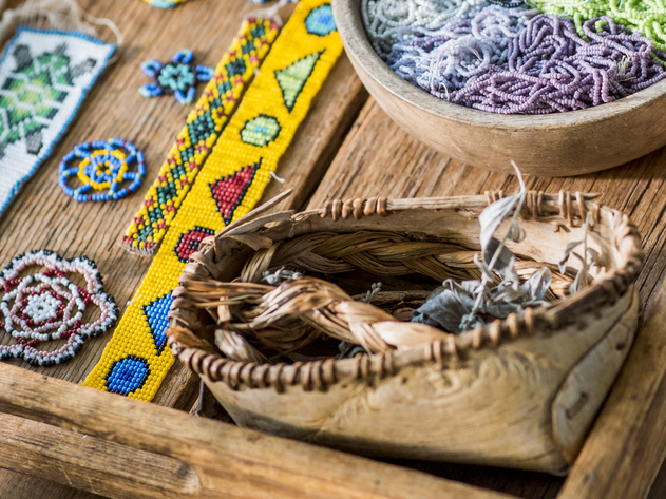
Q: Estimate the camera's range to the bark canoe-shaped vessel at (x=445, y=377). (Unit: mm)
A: 695
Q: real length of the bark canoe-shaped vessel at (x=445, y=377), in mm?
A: 173
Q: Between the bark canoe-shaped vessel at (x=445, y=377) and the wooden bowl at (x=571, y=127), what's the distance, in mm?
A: 126
